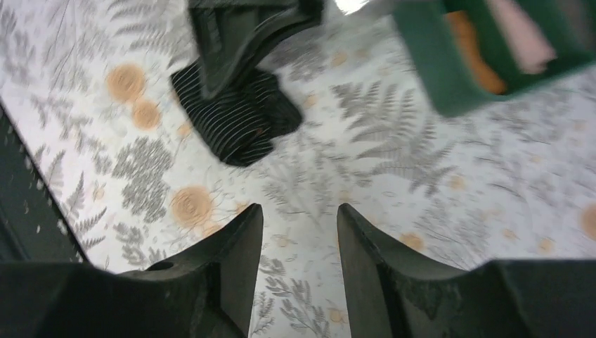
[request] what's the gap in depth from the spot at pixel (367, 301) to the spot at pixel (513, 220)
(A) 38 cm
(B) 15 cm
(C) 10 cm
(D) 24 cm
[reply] (D)
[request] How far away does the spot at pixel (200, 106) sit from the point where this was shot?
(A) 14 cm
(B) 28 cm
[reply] (B)
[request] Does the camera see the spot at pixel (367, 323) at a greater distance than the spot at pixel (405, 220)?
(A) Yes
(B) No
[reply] (B)
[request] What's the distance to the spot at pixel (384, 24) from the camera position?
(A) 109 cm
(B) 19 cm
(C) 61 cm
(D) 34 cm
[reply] (D)
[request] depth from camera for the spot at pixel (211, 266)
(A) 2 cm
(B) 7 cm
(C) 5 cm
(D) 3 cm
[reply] (B)
